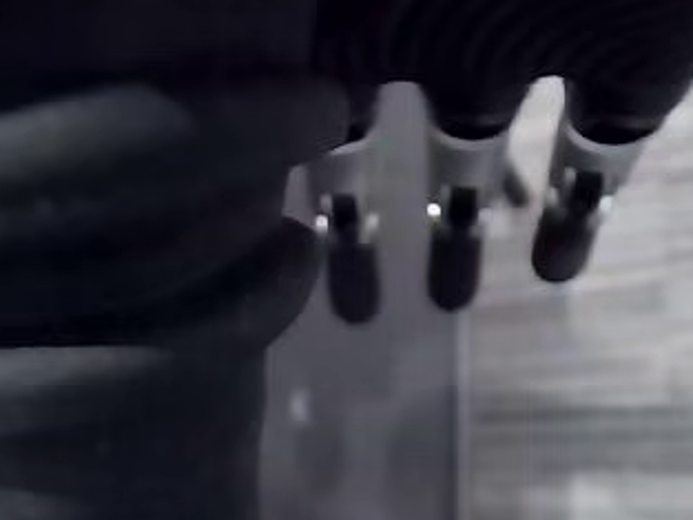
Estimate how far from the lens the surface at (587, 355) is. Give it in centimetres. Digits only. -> 59.3
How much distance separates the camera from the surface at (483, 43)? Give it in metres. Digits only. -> 0.080
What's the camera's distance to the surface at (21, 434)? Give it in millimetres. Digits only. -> 52
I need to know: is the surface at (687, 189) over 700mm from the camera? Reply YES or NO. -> NO.
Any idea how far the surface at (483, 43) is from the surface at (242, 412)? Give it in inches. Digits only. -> 2.0
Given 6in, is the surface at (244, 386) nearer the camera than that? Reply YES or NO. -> YES.
